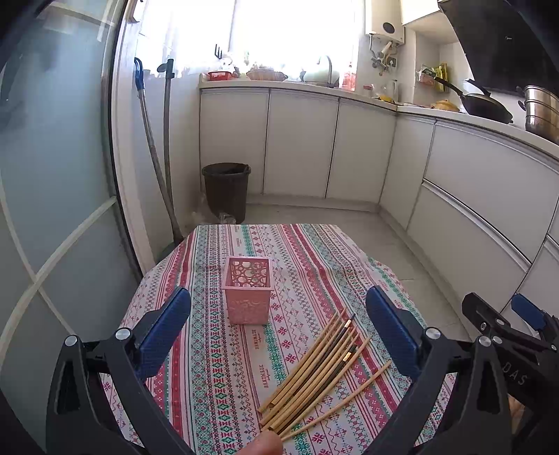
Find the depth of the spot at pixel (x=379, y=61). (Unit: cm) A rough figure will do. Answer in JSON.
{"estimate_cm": 125}

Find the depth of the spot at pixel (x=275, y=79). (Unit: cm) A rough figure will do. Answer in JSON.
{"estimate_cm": 108}

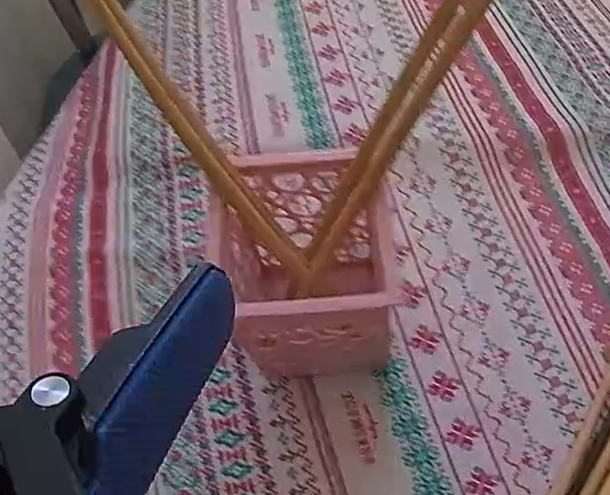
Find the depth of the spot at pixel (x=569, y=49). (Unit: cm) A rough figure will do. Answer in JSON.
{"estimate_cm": 40}

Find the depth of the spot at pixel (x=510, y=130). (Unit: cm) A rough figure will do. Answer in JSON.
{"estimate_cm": 36}

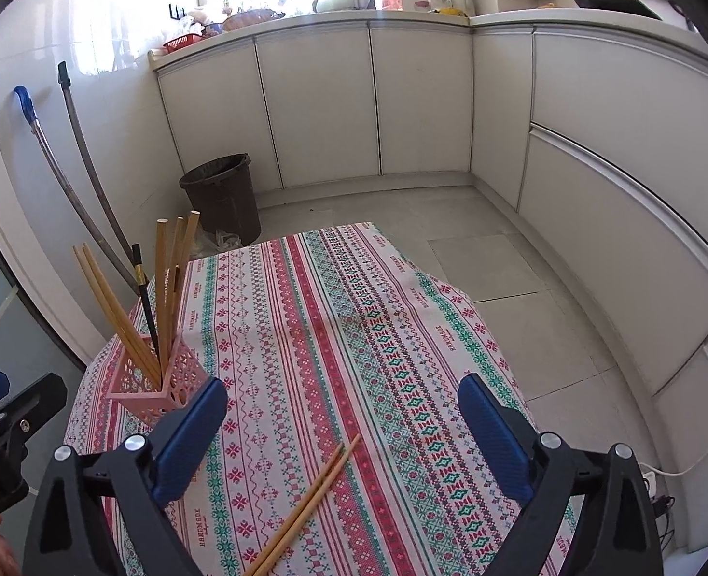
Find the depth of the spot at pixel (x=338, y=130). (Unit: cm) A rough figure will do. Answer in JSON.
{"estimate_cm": 101}

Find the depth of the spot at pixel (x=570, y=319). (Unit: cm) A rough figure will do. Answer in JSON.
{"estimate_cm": 64}

